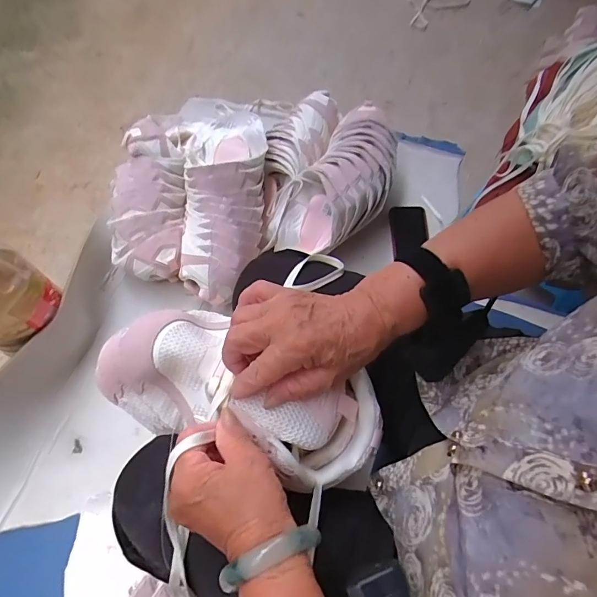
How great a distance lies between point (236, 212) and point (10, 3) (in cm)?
141.3

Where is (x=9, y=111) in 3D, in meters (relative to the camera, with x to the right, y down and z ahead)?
(-0.832, -0.538, 1.219)

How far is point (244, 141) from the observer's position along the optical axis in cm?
92.2

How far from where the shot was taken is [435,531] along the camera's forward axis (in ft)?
0.975

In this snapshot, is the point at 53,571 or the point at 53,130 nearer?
the point at 53,571

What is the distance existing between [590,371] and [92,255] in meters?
0.911

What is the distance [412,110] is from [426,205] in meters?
0.383

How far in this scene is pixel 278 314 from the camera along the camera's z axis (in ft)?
1.025

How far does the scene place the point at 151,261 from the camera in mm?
856

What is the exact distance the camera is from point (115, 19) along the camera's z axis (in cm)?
145.0

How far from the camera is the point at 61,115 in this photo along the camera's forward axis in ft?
3.811

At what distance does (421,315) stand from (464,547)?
0.496 feet

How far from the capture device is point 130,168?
0.896m

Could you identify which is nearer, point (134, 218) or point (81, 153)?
point (134, 218)

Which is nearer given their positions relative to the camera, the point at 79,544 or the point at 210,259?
the point at 79,544

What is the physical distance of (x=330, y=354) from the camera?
29.9 centimetres

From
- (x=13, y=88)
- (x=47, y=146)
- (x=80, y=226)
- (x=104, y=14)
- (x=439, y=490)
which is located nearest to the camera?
(x=439, y=490)

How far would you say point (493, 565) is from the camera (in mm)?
208

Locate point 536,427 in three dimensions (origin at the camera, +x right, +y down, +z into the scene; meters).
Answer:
(0.131, 0.070, 0.232)

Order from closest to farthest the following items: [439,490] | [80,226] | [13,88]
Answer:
[439,490]
[80,226]
[13,88]

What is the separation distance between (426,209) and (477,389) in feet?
2.430

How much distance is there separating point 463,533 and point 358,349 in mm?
128

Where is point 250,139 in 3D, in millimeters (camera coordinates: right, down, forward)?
(-103, -343, 913)
